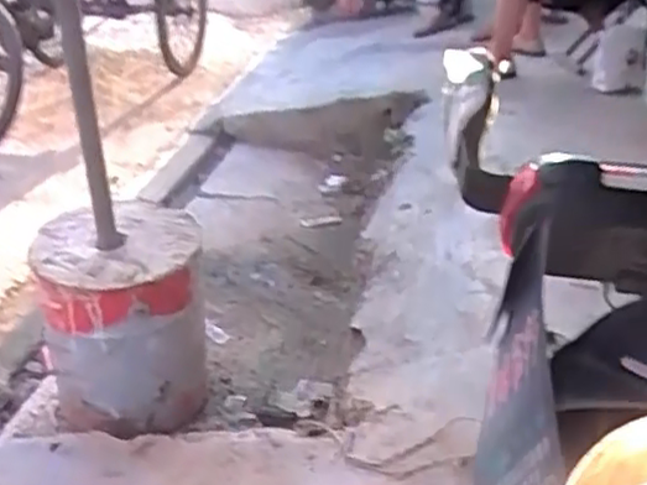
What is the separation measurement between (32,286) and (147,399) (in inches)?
29.85

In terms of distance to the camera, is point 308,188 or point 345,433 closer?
point 345,433

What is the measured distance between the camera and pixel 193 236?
1507 millimetres

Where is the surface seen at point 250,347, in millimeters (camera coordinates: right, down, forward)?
(-165, 236, 1854)

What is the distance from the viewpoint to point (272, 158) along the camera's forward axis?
9.680ft

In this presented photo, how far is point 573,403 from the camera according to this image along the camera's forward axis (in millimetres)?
788

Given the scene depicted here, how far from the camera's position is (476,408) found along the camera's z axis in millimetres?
1154

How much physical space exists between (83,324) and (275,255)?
927mm

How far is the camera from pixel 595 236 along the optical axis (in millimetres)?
999

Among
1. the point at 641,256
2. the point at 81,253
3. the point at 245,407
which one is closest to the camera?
the point at 641,256

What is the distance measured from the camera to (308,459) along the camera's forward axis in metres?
1.21

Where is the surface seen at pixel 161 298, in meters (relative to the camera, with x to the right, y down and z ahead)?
(-0.270, 0.094, 1.372)

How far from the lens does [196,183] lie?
2.95 metres

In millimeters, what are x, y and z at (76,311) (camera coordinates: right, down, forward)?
(-400, 111, 1332)

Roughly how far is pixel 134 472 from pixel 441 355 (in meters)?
0.53

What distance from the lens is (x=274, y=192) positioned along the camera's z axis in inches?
112.16

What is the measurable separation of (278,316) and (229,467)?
0.78 m

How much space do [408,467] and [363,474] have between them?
65 mm

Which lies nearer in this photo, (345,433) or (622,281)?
(622,281)

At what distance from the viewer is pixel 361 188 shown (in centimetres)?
272.8

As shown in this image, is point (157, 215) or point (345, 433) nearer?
point (345, 433)

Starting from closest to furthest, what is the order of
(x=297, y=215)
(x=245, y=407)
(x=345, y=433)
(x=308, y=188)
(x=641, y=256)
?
(x=641, y=256), (x=345, y=433), (x=245, y=407), (x=297, y=215), (x=308, y=188)

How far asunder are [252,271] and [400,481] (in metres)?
1.11
